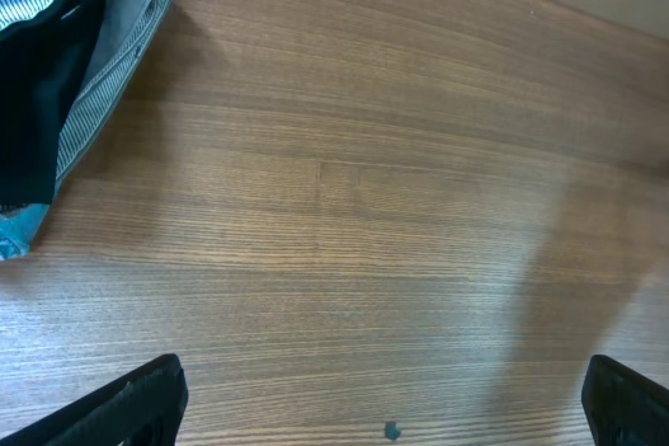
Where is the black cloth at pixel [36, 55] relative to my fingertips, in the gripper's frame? left: 0.18 m, then up: 0.06 m, then forward: 0.16 m
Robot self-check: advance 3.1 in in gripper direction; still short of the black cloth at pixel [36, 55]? yes
